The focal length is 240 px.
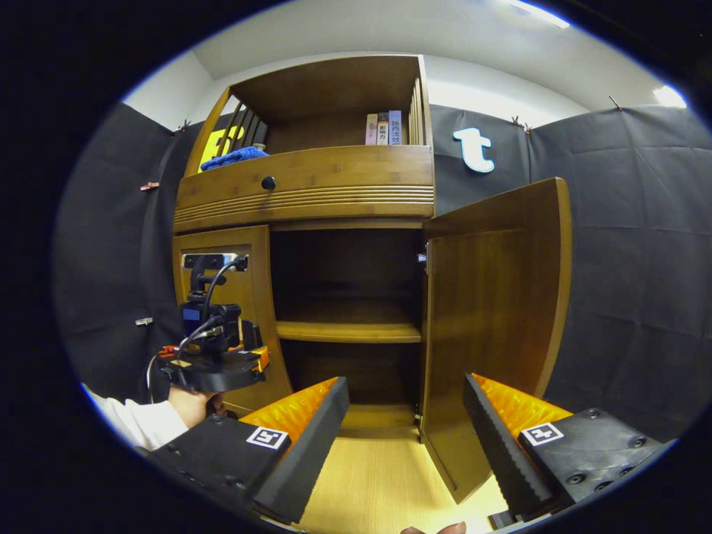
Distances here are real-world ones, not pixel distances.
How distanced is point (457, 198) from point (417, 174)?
2.137 ft

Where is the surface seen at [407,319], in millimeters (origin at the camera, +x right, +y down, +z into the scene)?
(114, 134, 513)

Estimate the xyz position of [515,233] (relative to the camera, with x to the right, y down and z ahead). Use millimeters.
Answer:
(111, -28, 139)

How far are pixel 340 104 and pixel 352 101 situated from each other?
49 mm

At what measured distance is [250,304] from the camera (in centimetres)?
41.4

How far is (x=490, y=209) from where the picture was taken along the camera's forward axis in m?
0.17

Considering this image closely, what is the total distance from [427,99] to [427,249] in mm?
371

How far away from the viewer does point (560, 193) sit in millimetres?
91

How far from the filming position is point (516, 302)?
13.9 cm

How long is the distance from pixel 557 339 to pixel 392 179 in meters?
0.35

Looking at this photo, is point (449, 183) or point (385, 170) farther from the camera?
point (449, 183)

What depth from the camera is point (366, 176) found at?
1.236ft

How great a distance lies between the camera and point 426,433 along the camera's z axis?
14.90 inches

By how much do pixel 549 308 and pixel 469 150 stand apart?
1.08 meters

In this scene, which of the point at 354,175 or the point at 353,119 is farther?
the point at 353,119

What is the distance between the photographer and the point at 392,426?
45.8 centimetres

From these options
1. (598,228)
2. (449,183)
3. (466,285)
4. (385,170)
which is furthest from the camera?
(449,183)

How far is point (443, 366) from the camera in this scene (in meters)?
0.30

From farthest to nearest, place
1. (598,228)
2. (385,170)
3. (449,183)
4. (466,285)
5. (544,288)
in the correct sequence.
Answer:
1. (449,183)
2. (598,228)
3. (385,170)
4. (466,285)
5. (544,288)

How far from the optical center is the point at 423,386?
397 mm

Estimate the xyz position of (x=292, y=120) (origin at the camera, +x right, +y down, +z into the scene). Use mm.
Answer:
(-294, -669, 778)

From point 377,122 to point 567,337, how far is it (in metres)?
1.15

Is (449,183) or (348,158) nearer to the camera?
(348,158)
